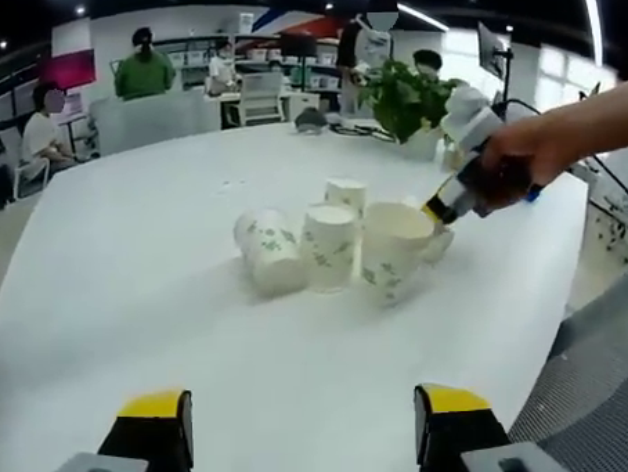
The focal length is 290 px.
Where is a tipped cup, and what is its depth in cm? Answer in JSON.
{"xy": [270, 253], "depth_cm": 30.2}
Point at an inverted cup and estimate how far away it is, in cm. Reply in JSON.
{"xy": [329, 247], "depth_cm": 30.5}
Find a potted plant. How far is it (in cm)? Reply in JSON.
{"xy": [408, 96], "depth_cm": 68.2}
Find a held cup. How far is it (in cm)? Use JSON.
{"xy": [394, 251], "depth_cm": 26.5}
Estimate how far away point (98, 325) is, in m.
0.27
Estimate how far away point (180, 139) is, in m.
1.00
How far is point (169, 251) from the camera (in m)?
0.39
